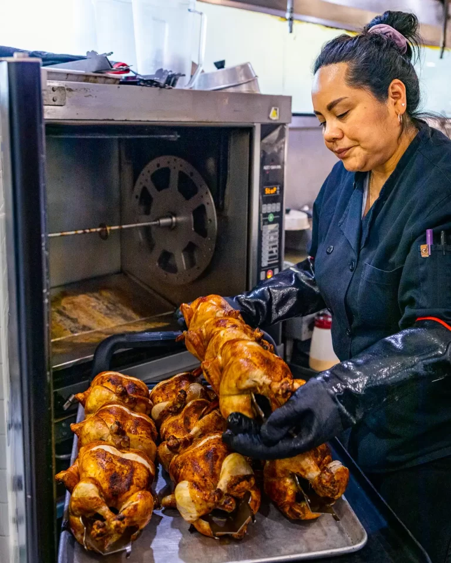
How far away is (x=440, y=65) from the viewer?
173 inches

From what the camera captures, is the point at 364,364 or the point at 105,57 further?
the point at 105,57

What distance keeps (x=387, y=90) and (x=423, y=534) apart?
3.81ft

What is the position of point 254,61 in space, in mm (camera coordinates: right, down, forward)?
(177, -1340, 3299)

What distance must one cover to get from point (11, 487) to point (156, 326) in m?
1.43

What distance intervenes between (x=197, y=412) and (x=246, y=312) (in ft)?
1.59

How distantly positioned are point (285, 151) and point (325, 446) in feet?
4.22

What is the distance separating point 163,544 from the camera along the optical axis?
1071mm

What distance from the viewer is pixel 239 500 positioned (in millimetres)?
1111

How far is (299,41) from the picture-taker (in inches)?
136

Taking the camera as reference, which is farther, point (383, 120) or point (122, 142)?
point (122, 142)

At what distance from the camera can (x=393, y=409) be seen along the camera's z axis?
146cm

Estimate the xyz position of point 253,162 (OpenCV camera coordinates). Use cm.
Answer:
(11, -45, 205)

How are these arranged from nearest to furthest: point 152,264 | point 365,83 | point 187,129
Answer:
point 365,83
point 187,129
point 152,264

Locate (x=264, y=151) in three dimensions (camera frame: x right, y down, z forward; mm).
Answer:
(149, -499, 2066)

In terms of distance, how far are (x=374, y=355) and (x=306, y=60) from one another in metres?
2.87

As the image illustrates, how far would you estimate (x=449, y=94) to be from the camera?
4.57 metres

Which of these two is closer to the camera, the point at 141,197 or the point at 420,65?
the point at 420,65

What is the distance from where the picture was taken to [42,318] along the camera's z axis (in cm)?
79

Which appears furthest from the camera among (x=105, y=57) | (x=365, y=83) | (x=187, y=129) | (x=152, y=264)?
(x=152, y=264)

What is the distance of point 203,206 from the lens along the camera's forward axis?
88.4 inches

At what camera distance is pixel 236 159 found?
210cm

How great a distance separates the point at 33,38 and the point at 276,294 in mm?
1582
